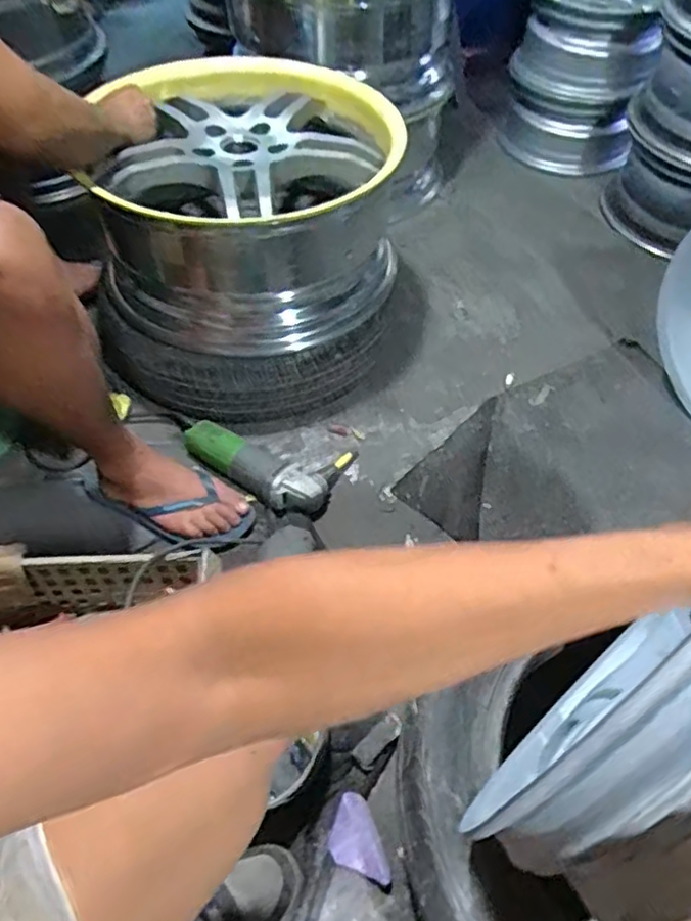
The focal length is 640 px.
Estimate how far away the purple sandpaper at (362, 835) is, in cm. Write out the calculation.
Opposite edges: (347, 791), (384, 890)
Actual size ≈ 11.9 cm
Apparent size = √((384 − 347)² + (890 − 791)²) = 106 px
Distance from the camera = focal length × actual size ÷ apparent size = 640 × 11.9 ÷ 106 = 71.8 cm
